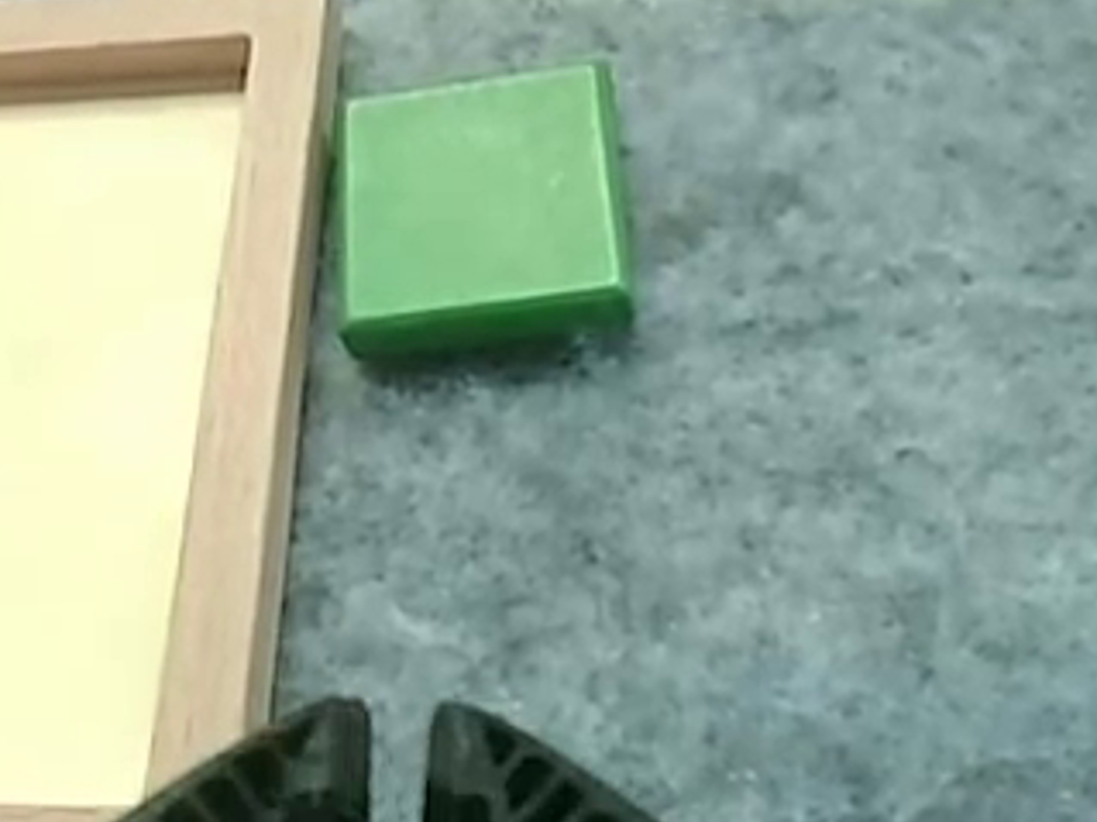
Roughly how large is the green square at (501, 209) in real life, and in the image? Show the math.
Physical span ~ 3.4 cm
Endpoints: (342, 231), (625, 193)
Span in pixels = sqrt((625 - 342)**2 + (231 - 193)**2) = 286 px
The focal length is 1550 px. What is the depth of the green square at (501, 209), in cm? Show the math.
Depth = focal length * physical span / span in pixels = 1550 * 3.4 / 286 = 18.4 cm
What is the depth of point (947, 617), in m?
0.165
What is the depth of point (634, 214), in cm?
19.3
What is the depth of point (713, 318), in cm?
18.6
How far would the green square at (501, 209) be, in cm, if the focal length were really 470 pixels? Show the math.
Depth = focal length * physical span / span in pixels = 470 * 3.4 / 286 = 5.6 cm
